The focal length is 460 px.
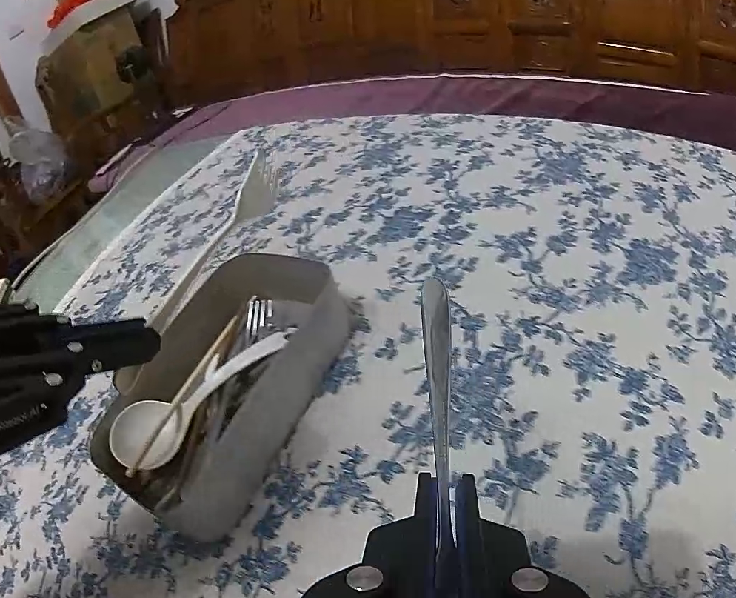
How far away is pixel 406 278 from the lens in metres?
0.38

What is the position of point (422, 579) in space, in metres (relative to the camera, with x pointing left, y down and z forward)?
(-0.008, 0.050, 0.071)

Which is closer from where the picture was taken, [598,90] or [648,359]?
[648,359]

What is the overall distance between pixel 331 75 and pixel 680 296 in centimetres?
135.9

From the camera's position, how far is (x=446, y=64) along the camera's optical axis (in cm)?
117.4

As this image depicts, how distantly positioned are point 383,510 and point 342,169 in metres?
0.44

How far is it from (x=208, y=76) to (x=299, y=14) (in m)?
0.51

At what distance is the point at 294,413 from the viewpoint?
30.1cm

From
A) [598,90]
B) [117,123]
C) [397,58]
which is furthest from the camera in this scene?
[117,123]

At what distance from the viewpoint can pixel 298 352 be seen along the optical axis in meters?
0.29

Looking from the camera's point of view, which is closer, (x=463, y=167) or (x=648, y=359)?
(x=648, y=359)

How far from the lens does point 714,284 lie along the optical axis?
0.958 feet

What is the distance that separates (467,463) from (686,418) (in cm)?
14.3

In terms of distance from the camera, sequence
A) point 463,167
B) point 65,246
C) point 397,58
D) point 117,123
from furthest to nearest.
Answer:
point 117,123 > point 397,58 > point 65,246 > point 463,167

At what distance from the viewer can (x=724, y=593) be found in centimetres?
14.4

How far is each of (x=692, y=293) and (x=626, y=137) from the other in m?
0.29

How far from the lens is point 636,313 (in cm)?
29.2

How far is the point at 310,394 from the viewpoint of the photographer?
12.37 inches

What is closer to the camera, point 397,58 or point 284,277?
point 284,277

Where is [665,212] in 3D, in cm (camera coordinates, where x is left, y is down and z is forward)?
(-27.9, -9.6, 36.9)

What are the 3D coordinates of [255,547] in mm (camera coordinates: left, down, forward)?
(75, 148, 245)

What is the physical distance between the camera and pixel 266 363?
34.1 cm

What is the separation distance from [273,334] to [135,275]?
0.29 meters
